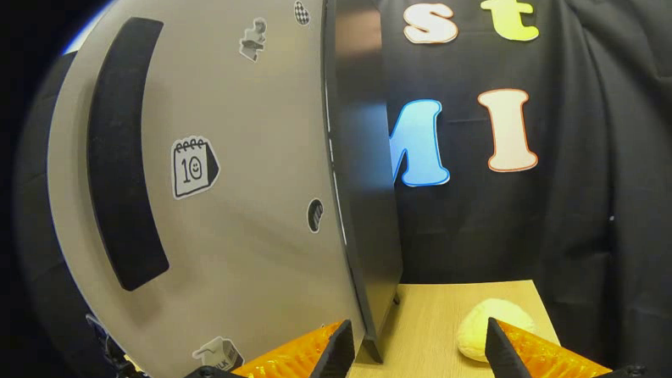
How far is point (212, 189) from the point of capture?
0.617 ft

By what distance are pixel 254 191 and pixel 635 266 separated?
929 millimetres

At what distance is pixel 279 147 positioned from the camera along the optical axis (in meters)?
0.272

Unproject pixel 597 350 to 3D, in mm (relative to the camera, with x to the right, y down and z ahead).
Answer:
(850, 646, 431)

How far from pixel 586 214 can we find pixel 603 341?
543mm

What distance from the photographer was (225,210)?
0.200m

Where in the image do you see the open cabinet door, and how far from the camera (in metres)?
[247, 156], 0.228 metres

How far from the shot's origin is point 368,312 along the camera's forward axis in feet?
1.308

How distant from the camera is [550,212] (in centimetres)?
63.9

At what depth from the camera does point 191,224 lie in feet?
0.544

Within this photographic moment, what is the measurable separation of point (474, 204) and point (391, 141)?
1.093ft

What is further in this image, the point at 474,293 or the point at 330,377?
the point at 474,293

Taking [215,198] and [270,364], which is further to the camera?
[215,198]

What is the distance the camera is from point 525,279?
68.4 cm

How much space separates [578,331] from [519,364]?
3.337 ft

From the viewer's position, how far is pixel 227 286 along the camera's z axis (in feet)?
0.620

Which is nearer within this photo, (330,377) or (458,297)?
(330,377)

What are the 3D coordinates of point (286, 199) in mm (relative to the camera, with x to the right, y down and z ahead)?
(-53, 11, 279)
